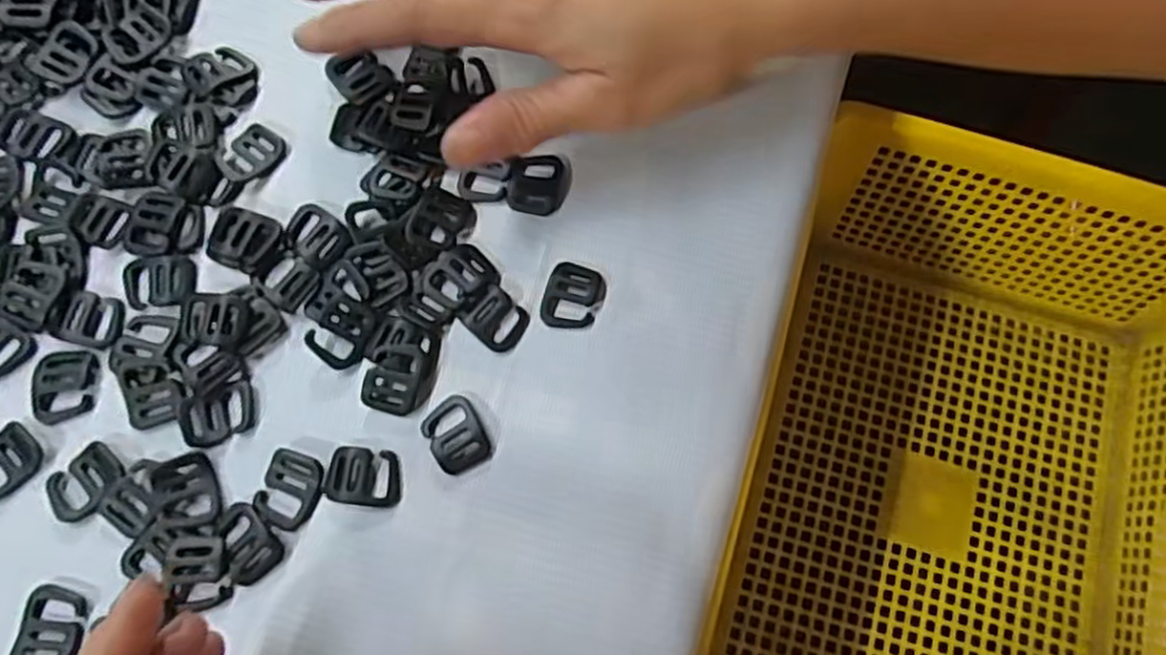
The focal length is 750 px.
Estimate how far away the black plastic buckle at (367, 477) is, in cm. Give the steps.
Opposite edges: (324, 477), (401, 477)
True span: about 2.5 cm
Apparent span = 401 - 324 = 77 px
Depth = focal length * true span / apparent span = 750 * 2.5 / 77 = 24.4 cm
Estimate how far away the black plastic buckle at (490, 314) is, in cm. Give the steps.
Opposite edges: (472, 302), (517, 345)
True span: about 2.1 cm
Apparent span = sqrt((517 - 472)^2 + (345 - 302)^2) = 62 px
Depth = focal length * true span / apparent span = 750 * 2.1 / 62 = 25.4 cm
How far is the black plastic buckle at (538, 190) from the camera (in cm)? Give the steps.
Opposite edges: (506, 186), (570, 186)
True span: about 2.3 cm
Apparent span = 570 - 506 = 64 px
Depth = focal length * true span / apparent span = 750 * 2.3 / 64 = 27.0 cm
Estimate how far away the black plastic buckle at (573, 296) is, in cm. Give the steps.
Opposite edges: (571, 262), (571, 330)
True span: about 2.4 cm
Apparent span = 330 - 262 = 68 px
Depth = focal length * true span / apparent span = 750 * 2.4 / 68 = 26.5 cm
